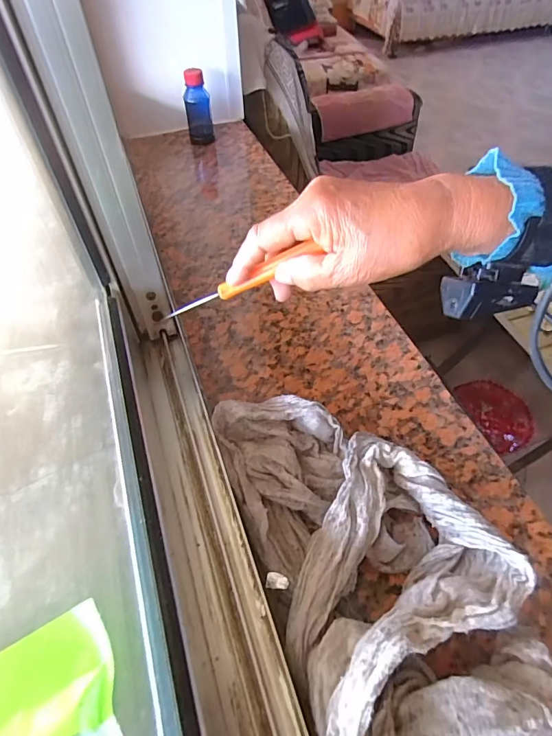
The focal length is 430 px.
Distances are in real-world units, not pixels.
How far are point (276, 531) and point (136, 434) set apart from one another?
0.395 feet

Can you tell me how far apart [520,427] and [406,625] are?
3.956 feet

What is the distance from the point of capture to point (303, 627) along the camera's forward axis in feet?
0.797

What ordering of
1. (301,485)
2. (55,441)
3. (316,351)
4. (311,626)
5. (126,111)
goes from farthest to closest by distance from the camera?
(126,111)
(316,351)
(55,441)
(301,485)
(311,626)

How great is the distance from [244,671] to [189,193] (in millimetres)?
569

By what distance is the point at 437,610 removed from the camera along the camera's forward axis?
0.233 metres

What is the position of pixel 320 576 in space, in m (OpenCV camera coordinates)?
(0.027, 0.125, 0.255)

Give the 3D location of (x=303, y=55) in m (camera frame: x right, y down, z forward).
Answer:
(0.144, -1.617, 2.201)

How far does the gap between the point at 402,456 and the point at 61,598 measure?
250 mm

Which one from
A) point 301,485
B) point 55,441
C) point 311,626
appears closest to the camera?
point 311,626

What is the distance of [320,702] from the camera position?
20.8cm

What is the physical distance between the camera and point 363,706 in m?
0.188

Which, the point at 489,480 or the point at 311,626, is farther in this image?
the point at 489,480

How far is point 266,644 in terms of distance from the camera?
25.0 cm

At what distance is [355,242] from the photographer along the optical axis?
261mm

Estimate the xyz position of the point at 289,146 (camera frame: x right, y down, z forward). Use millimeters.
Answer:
(29, -477, 918)

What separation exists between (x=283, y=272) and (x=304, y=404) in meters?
0.100

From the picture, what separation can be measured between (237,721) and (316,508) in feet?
0.409

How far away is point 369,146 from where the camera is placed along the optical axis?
1.476m

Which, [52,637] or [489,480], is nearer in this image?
[52,637]

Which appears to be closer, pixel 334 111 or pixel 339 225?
pixel 339 225

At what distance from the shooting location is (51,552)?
0.988ft

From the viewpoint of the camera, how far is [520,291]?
320 mm
